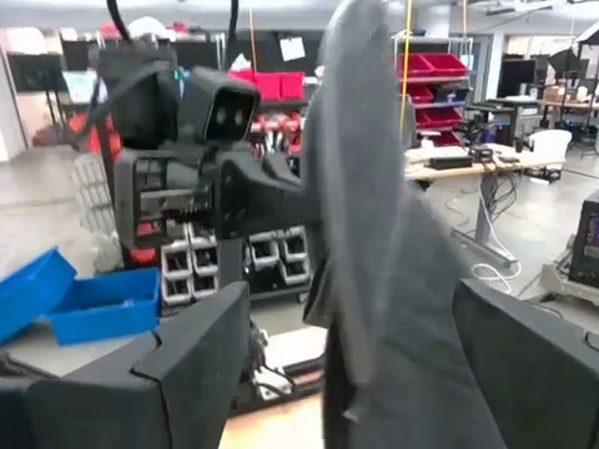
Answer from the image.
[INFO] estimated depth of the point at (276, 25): 4.85 m
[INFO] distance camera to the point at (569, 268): 2.44 m
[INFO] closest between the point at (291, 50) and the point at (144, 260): The point at (144, 260)
